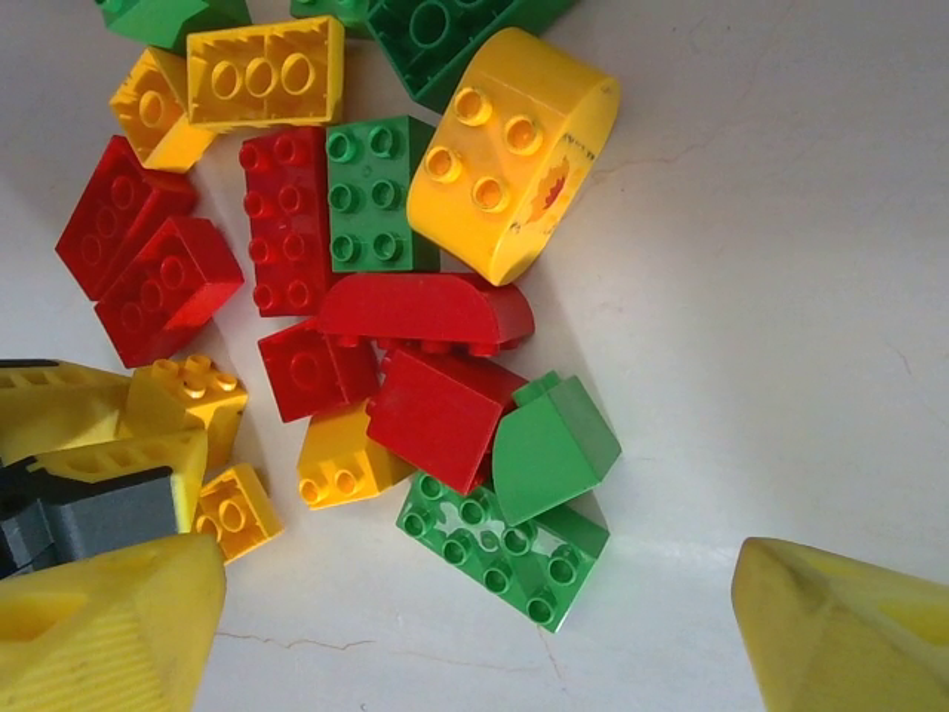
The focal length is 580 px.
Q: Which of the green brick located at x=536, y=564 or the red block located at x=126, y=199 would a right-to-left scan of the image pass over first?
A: The green brick.
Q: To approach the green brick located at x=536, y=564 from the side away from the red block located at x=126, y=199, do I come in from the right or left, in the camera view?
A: Right.
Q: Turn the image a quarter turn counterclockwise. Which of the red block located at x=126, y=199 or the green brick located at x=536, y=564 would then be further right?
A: The green brick.
